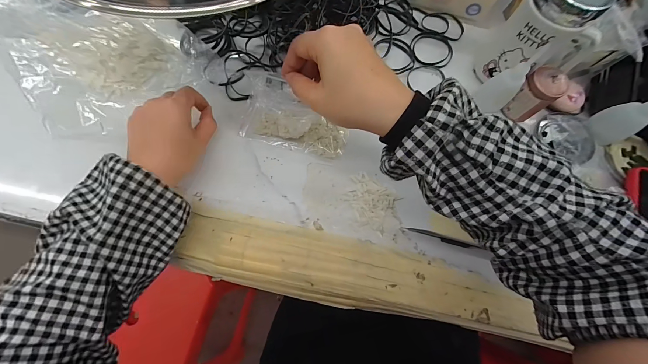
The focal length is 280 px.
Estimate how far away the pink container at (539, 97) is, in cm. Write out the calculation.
Opposite edges: (504, 115), (564, 73)
Actual size ≈ 10.0 cm
Apparent size = √((564 − 504)² + (115 − 73)²) = 73 px
Distance = focal length × actual size / apparent size = 280 × 10.0 / 73 = 38.4 cm
